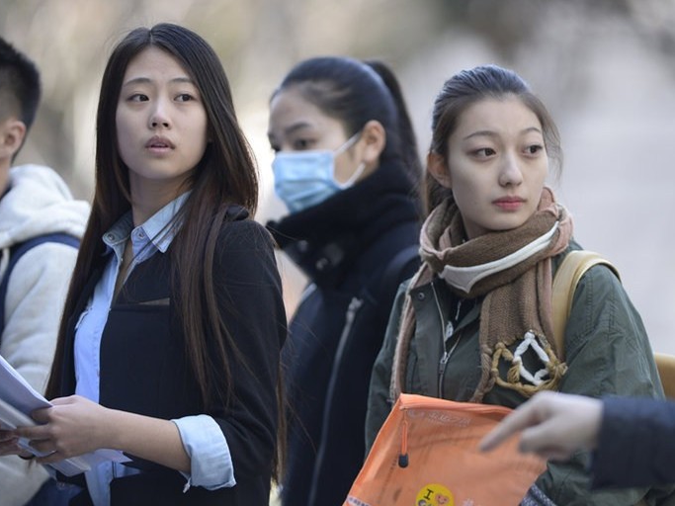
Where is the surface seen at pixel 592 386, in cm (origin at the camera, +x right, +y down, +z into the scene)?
(59, 31, 577)

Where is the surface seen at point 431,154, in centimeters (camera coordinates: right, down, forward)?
(26, -27, 701)

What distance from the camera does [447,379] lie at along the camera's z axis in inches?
248

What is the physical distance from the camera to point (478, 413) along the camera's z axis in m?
5.86

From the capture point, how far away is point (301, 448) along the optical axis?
857cm

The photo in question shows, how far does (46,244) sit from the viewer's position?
811 centimetres

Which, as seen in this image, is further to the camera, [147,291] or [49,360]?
[49,360]

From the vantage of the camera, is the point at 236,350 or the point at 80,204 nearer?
the point at 236,350

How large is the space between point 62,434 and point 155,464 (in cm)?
49

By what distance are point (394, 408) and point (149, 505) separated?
2.30 feet

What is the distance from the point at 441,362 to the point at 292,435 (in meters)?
2.35

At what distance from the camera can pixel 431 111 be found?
7.13 meters

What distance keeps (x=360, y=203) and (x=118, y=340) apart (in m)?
3.02

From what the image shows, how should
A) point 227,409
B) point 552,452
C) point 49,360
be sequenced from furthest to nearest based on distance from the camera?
point 49,360, point 227,409, point 552,452

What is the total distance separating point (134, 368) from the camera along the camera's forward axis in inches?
227

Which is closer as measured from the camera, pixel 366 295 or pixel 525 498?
pixel 525 498

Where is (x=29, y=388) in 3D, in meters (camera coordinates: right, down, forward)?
(-0.65, 0.28, 5.25)

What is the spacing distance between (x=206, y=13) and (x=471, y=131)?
68.6ft

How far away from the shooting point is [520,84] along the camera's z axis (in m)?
6.73

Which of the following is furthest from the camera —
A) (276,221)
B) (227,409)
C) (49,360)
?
(276,221)

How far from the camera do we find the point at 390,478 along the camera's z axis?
19.5ft

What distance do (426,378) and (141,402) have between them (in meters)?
0.95

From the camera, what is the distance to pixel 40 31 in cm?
2615
